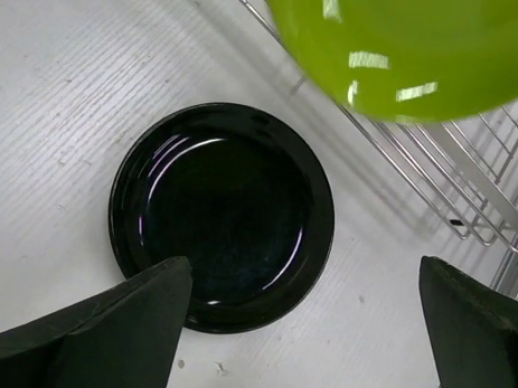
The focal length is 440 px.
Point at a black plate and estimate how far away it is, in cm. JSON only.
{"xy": [219, 187], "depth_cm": 28.8}
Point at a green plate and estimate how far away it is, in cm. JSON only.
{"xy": [416, 32], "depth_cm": 16.2}
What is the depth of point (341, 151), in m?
0.346
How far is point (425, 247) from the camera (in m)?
0.384
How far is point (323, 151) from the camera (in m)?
0.338
